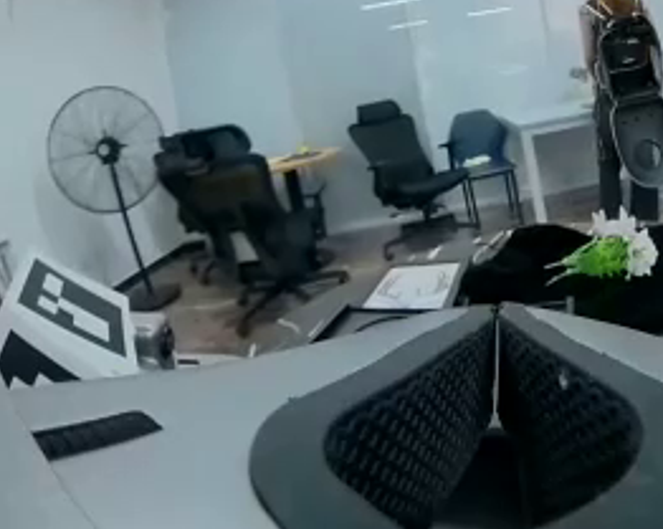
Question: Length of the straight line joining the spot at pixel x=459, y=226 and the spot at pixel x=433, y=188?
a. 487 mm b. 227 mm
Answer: a

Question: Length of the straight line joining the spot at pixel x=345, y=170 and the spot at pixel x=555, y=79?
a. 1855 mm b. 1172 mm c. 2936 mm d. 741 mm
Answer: a

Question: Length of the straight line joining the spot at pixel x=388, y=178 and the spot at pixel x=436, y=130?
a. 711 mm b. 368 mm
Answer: a

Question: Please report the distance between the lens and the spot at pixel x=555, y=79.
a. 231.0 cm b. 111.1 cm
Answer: a

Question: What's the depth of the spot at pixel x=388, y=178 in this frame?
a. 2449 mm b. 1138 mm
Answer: a

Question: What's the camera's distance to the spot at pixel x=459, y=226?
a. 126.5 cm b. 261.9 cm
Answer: b

